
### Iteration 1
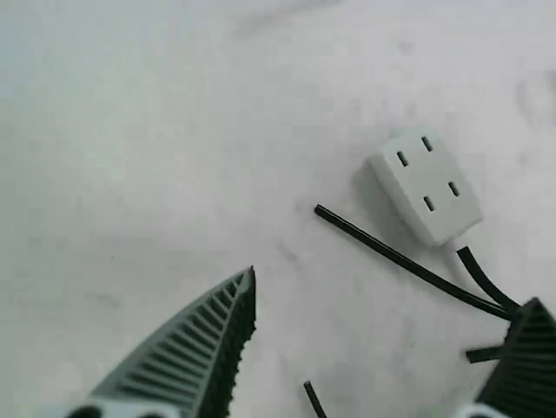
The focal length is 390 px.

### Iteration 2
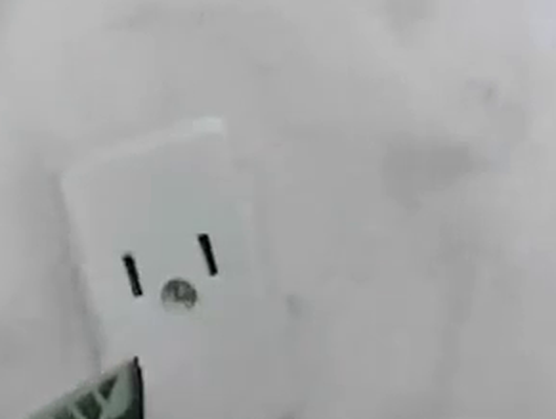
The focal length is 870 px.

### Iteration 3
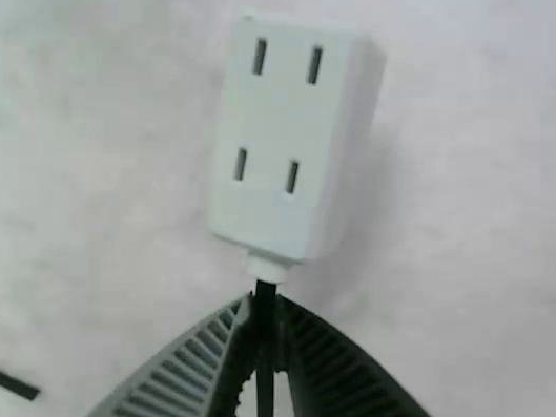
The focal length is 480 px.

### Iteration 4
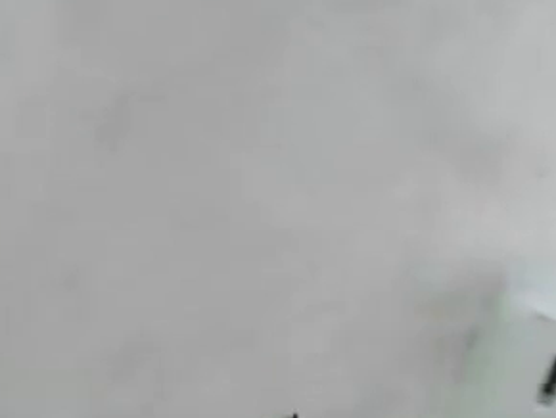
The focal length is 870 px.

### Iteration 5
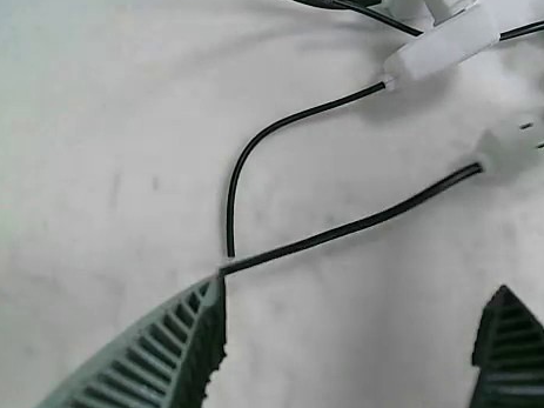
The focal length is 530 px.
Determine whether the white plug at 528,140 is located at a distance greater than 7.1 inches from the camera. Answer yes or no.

yes

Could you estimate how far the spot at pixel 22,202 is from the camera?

Somewhere near 8.8 inches.

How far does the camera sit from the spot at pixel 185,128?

I'd say 9.4 inches.

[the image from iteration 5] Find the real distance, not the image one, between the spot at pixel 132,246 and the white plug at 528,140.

They're about 7.0 inches apart.

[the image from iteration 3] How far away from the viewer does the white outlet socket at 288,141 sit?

4.7 inches, roughly.

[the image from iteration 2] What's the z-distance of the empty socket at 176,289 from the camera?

Roughly 5.5 inches.

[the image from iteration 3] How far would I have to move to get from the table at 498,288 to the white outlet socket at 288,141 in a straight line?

About 2.9 inches, straight-line.

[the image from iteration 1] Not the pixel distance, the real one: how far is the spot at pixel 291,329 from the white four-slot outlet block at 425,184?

Roughly 3.3 inches in a straight line.

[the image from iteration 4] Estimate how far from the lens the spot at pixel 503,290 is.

I'd estimate 4.3 inches.

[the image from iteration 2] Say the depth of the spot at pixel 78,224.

Close to 5.4 inches.

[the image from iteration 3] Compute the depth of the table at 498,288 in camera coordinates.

Somewhere near 5.4 inches.

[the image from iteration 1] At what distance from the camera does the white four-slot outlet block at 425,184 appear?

That's 6.2 inches.

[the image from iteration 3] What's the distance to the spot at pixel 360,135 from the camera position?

Roughly 4.9 inches from the viewpoint.

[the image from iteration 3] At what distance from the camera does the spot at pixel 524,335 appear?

Looks like 5.5 inches.

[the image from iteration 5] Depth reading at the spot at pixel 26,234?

I'd estimate 8.6 inches.

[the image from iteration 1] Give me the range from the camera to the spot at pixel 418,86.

Somewhere near 6.4 inches.

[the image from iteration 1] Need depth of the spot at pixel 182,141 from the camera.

6.8 inches from the camera.

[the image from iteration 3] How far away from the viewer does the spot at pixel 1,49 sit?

Close to 5.3 inches.

